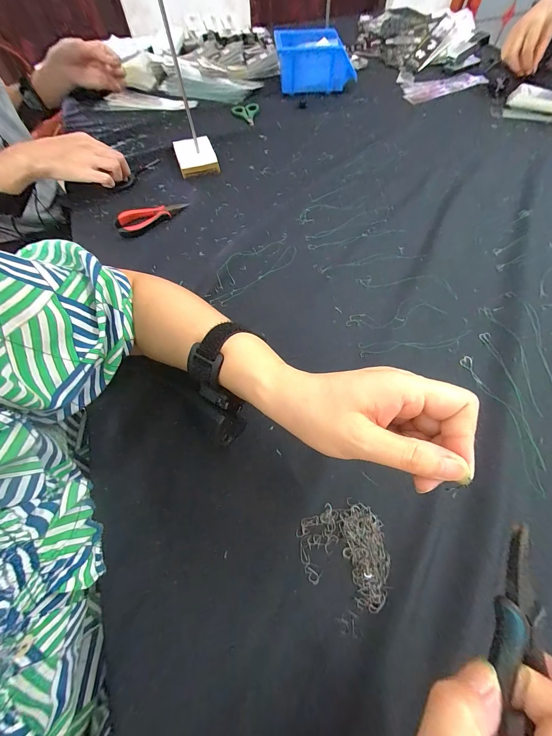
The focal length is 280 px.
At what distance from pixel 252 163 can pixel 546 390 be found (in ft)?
1.934

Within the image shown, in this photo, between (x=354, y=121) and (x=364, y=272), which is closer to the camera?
(x=364, y=272)

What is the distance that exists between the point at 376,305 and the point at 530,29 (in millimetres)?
759

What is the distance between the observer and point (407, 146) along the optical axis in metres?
0.557

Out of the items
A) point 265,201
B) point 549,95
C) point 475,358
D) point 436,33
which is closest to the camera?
point 475,358

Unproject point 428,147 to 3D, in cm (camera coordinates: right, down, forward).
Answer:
(30.6, -44.4, 56.2)

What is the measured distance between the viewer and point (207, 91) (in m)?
0.672

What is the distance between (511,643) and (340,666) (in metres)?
0.145

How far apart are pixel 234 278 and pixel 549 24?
0.842 metres

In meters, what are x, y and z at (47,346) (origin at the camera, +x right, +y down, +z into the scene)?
(-0.169, -0.016, 0.207)

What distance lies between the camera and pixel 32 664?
17.7 cm

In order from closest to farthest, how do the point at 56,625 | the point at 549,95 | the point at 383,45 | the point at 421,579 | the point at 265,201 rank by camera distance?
the point at 56,625 → the point at 421,579 → the point at 265,201 → the point at 549,95 → the point at 383,45

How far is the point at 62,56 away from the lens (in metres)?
0.498

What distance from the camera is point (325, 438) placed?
17.1 cm

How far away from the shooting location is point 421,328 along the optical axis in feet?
1.148

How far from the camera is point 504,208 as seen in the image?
0.462 meters

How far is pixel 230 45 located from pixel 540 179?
0.813 meters

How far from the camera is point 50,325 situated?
20.7 centimetres

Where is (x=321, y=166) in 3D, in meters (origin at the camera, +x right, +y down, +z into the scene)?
(0.086, -0.377, 0.523)

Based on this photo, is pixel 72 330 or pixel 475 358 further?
pixel 475 358

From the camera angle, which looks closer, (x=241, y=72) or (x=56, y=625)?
(x=56, y=625)

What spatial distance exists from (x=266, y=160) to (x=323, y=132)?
0.153 metres

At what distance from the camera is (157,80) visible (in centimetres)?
72.1
